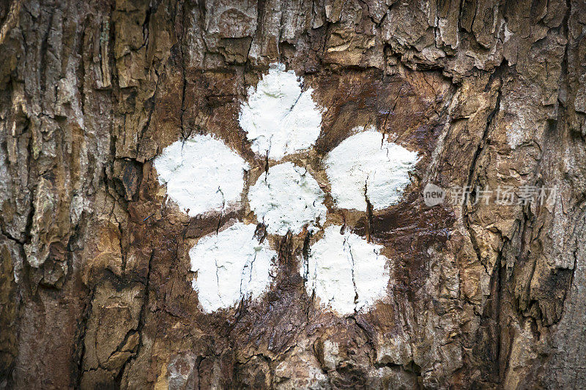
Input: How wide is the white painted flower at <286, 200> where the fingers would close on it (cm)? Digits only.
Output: 12.0
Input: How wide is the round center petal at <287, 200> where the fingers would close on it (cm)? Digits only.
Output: 3.8
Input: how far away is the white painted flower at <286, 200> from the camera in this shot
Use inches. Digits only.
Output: 7.8
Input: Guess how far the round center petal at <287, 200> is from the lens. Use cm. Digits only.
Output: 19.8
